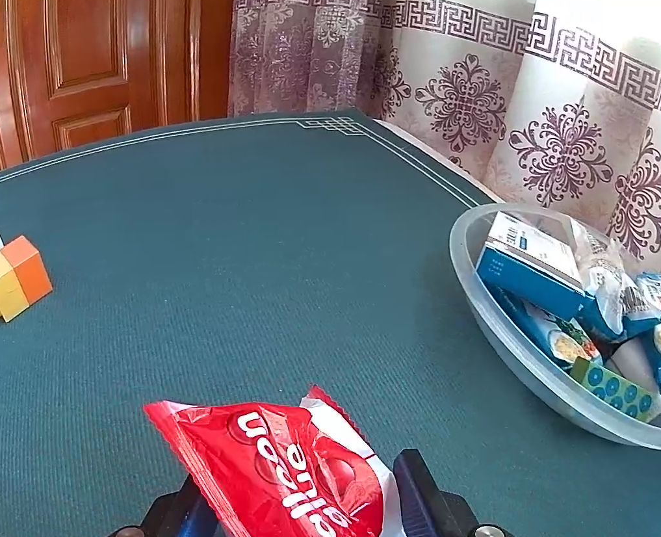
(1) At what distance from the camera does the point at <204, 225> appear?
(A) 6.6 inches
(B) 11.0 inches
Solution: (B) 11.0 inches
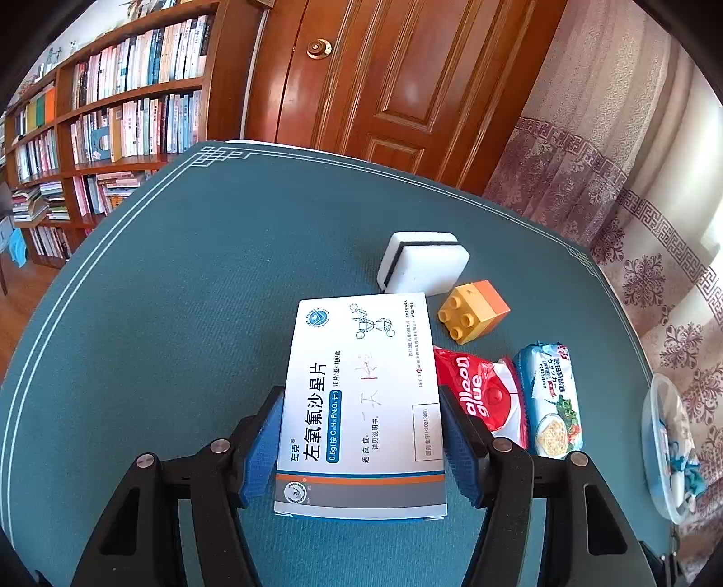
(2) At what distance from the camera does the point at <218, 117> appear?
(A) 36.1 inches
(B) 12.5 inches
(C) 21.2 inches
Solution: (C) 21.2 inches
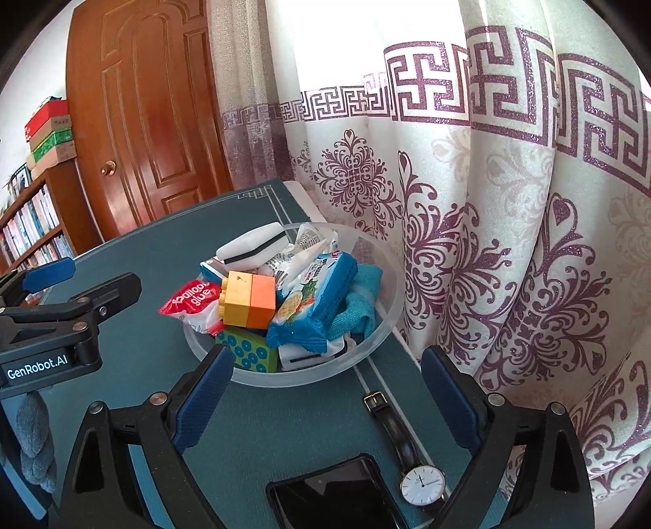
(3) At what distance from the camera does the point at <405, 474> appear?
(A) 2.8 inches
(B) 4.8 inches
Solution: (B) 4.8 inches
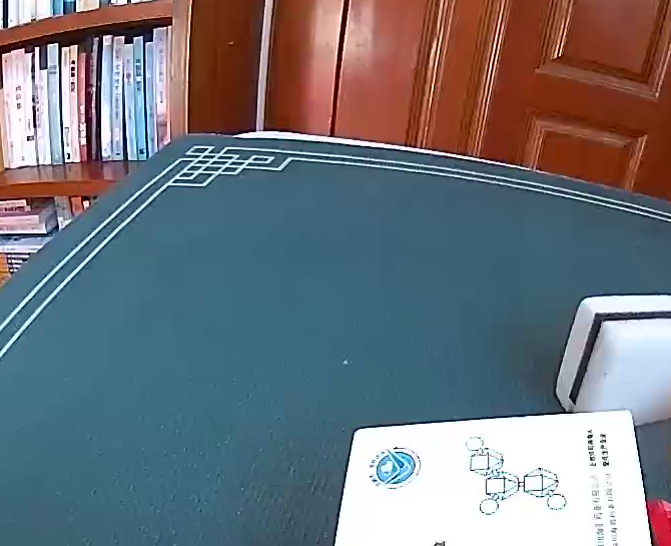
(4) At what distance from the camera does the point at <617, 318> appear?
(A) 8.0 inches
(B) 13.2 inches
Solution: (A) 8.0 inches
